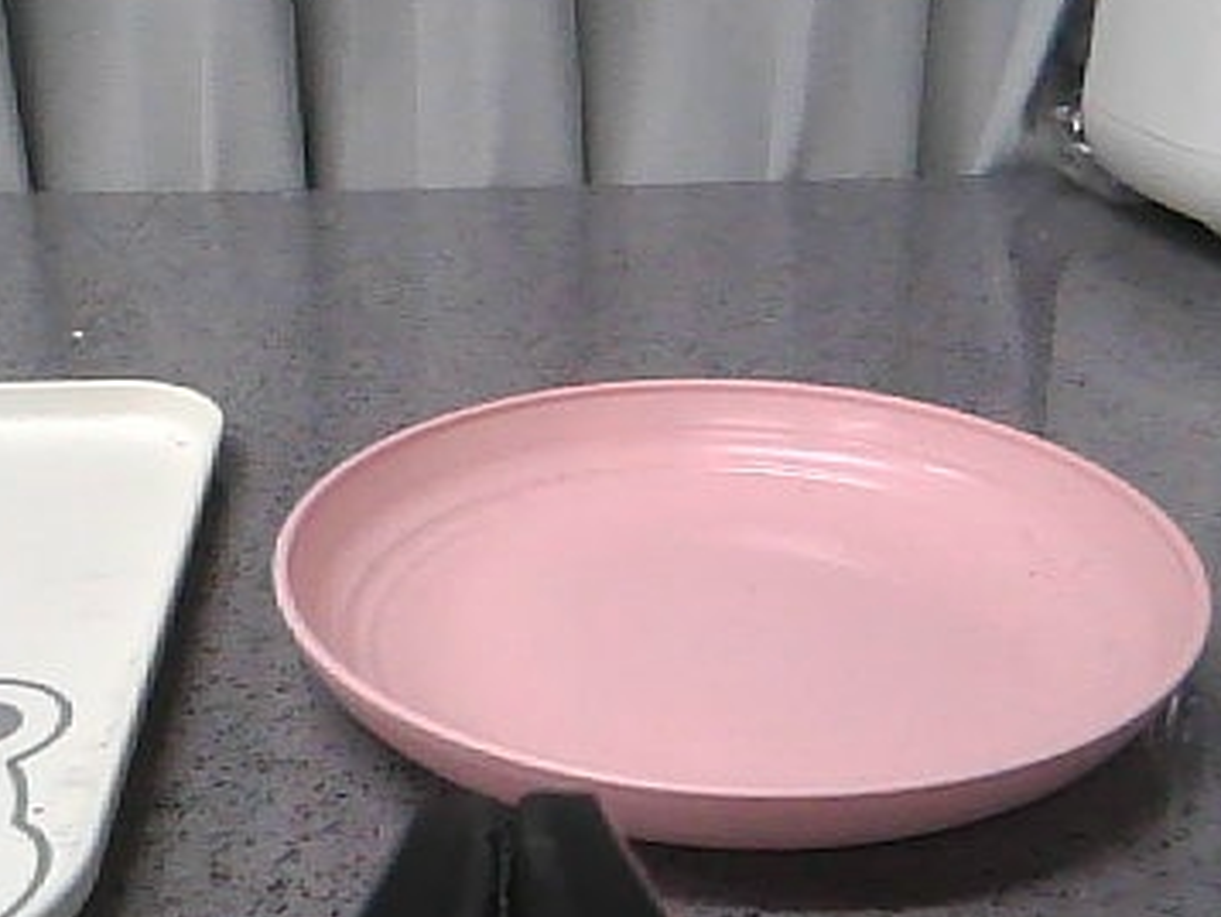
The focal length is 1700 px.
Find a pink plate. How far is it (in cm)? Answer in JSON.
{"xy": [750, 610], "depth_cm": 38.9}
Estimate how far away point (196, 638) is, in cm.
39.2
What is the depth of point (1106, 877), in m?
0.309
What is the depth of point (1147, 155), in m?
0.665
